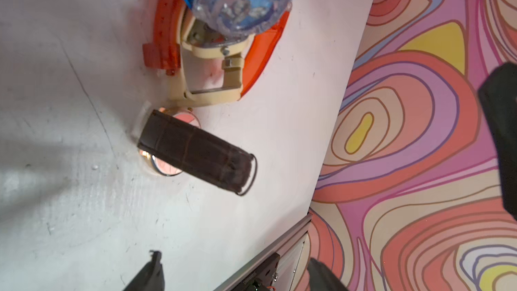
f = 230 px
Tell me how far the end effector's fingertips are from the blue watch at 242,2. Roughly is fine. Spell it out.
Ten centimetres
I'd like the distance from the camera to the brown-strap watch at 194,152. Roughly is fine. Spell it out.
Ten centimetres
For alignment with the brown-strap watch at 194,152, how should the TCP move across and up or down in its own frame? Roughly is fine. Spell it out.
Two centimetres to the left / four centimetres up
